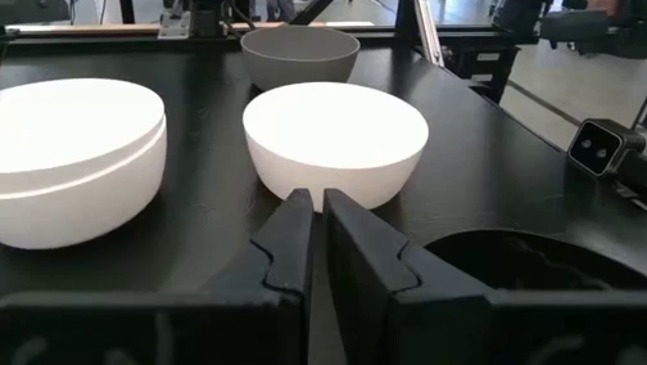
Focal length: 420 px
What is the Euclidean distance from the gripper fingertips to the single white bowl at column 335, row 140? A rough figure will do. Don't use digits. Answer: Thirty-two centimetres
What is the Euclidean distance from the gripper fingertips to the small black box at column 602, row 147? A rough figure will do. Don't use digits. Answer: Forty centimetres
